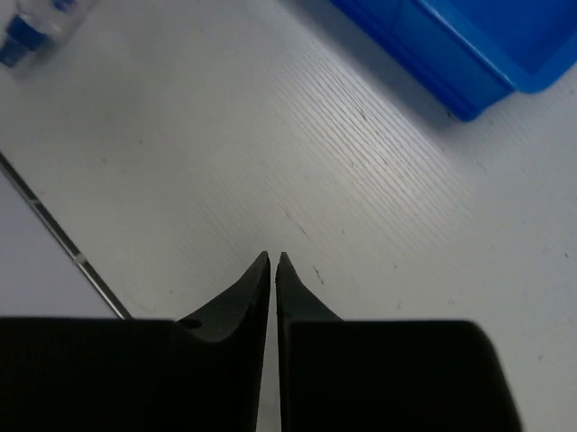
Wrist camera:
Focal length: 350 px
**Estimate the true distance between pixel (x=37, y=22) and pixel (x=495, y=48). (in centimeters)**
32 cm

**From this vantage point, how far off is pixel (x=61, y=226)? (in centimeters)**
30 cm

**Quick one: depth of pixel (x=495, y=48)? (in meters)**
0.17 m

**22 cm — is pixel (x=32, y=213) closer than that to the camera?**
no

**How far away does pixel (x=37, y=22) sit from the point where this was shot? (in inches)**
10 in

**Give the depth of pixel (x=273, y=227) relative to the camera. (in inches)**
11 in

